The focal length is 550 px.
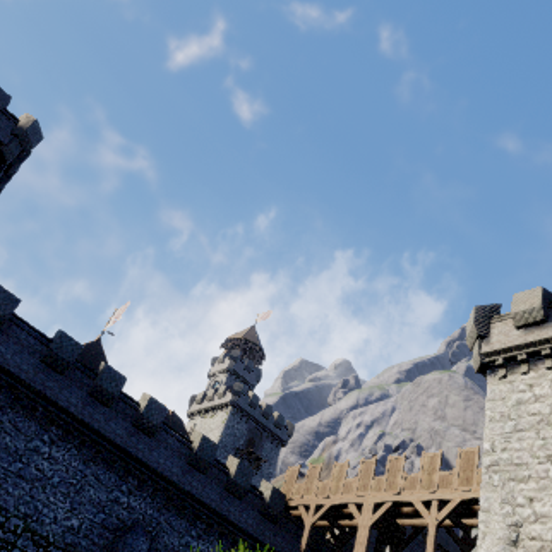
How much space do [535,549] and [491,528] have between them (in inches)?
68.1

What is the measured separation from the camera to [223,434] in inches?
2725

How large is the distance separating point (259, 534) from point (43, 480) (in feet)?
44.3

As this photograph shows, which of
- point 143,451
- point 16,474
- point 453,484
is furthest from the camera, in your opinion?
point 143,451

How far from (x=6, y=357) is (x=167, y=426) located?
9635 mm

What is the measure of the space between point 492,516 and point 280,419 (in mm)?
56033

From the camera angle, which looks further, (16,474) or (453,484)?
(453,484)

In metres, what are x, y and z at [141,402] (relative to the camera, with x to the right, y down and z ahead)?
(-7.66, 7.08, 30.10)

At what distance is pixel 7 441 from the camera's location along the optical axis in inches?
978

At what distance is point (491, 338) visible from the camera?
2633 centimetres

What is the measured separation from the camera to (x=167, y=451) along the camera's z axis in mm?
29978

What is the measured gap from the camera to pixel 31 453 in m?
25.4

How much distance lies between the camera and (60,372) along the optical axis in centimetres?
2693

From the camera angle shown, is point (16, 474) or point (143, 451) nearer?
point (16, 474)

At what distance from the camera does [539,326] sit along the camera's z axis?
81.7ft

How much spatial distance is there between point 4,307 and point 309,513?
20.4 meters

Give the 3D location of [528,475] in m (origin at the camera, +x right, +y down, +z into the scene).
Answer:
(9.31, 7.49, 21.22)

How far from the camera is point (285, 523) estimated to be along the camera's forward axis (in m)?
34.1

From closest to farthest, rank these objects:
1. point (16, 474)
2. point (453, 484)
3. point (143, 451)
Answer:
point (16, 474) < point (453, 484) < point (143, 451)

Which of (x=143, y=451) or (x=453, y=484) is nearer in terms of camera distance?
(x=453, y=484)

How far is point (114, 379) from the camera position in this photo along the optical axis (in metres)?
28.6

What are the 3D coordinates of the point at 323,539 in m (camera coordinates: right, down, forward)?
(2.81, 16.80, 35.13)

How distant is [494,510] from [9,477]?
2073 cm
